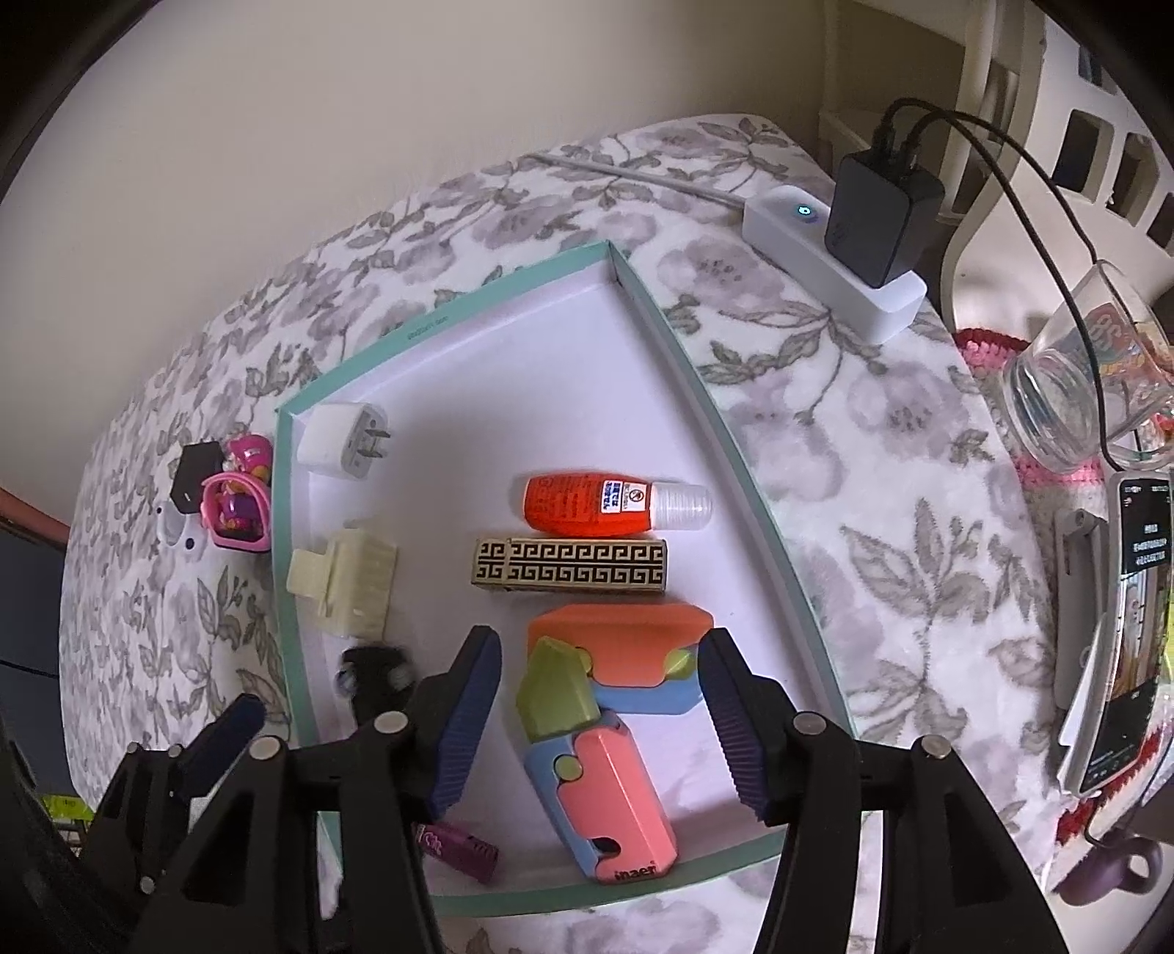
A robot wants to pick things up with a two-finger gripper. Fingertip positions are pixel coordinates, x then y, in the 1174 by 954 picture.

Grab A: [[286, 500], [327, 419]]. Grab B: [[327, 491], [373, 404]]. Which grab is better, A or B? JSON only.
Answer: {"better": "B", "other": "slips"}

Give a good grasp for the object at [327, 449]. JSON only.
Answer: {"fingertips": [[337, 498], [375, 401]]}

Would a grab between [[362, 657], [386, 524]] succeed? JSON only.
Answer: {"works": true}

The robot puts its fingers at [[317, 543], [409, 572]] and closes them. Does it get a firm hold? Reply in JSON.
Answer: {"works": true}

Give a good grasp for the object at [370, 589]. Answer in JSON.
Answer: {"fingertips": [[338, 652], [368, 519]]}

